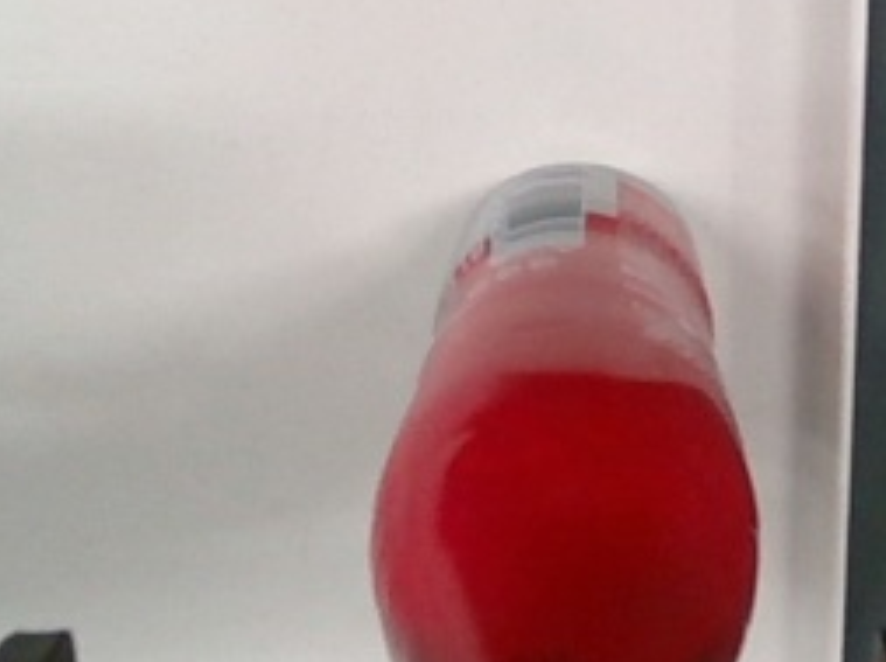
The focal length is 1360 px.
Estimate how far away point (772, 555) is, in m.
0.302
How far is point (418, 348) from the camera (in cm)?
29.1
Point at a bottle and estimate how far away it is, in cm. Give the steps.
Position in the image: (569, 516)
Edges: (379, 598), (751, 598)
Span in pixels = 751 − 379 = 372 px
Real span ≈ 4.3 cm
Depth = focal length × real span ÷ span in pixels = 1360 × 4.3 ÷ 372 = 15.7 cm
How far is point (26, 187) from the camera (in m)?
0.282
